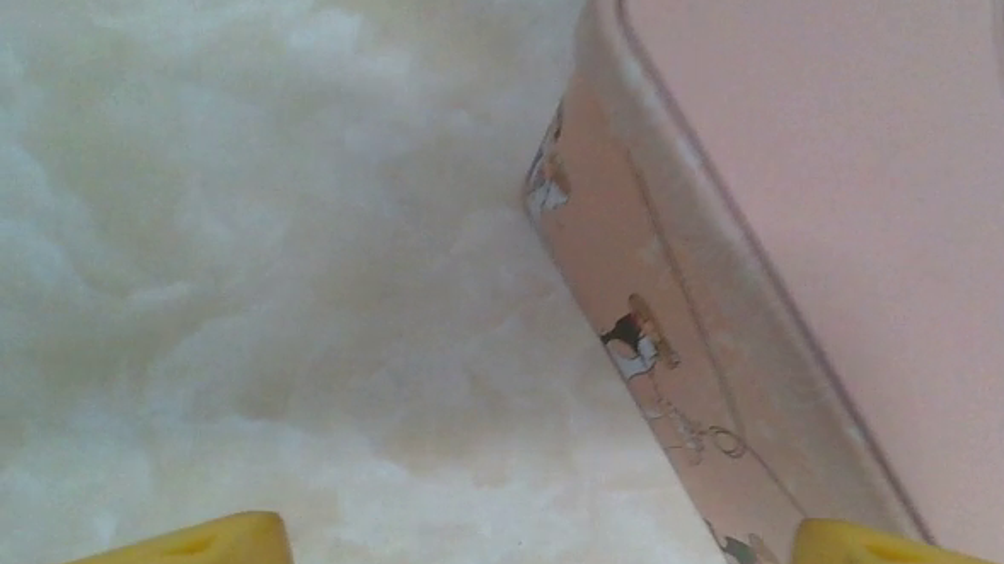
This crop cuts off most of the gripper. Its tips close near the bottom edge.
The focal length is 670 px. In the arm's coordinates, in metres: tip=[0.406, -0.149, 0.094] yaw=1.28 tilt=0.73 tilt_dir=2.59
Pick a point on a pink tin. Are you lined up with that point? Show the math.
Pink tin: pixel (808, 188)
Going straight down, the gripper lands at: (466, 516)
Gap right in the image ~ 0.042 m
Gap up in the image ~ 0.055 m
Image right, in the arm's axes = (cos(yaw), sin(yaw)) = (cos(1.28), sin(1.28)) = (0.287, 0.958)
Image up, in the arm's axes = (-sin(yaw), cos(yaw)) = (-0.958, 0.287)
Move = gap right * image right + gap up * image up = 0.042 * (0.287, 0.958) + 0.055 * (-0.958, 0.287) = (-0.041, 0.056) m
Goal = tip + move = (0.406, -0.149) + (-0.041, 0.056) = (0.365, -0.093) m
Distance to move = sqrt((-0.041)**2 + 0.056**2) = 0.069 m
Lined up (within 0.02 m)? 0.069 >= 0.02, so no
